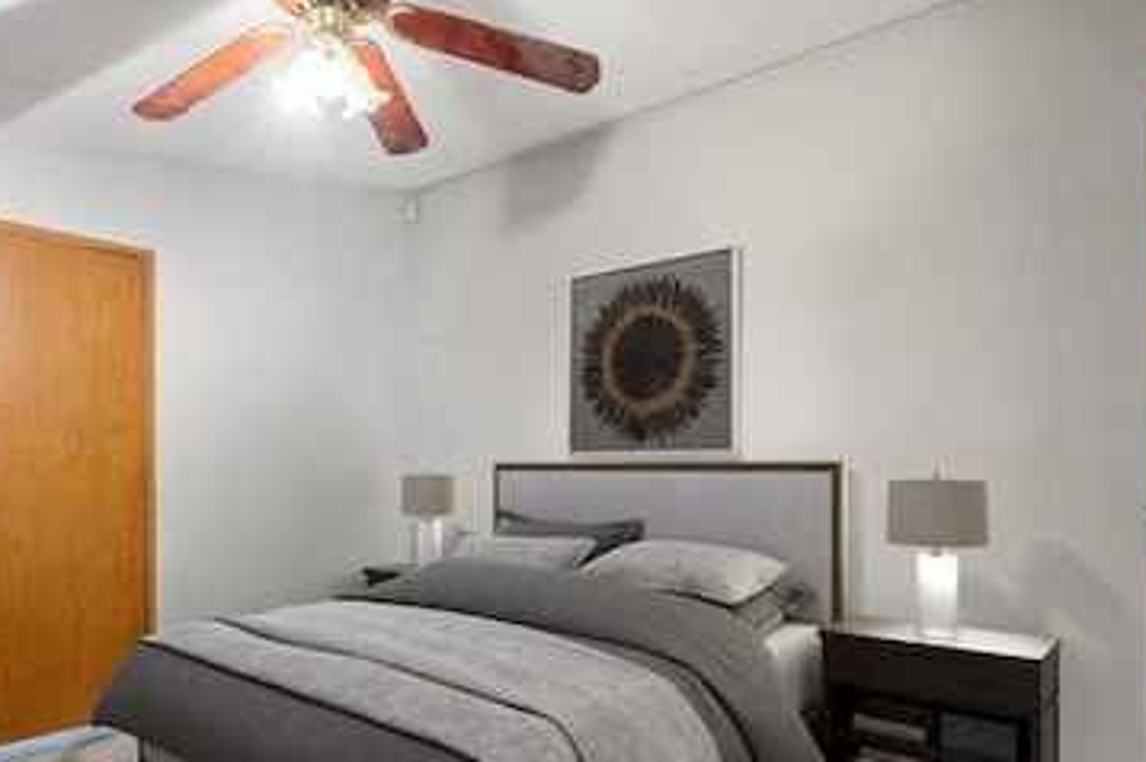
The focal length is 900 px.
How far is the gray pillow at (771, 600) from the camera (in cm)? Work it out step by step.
Edge pixels: (749, 624), (811, 584)
Physical size ≈ 27.6 cm
Size in the image = √((811 − 749)² + (624 − 584)²) = 74 px
Depth = focal length × physical size ÷ size in the image = 900 × 27.6 ÷ 74 = 335.7 cm
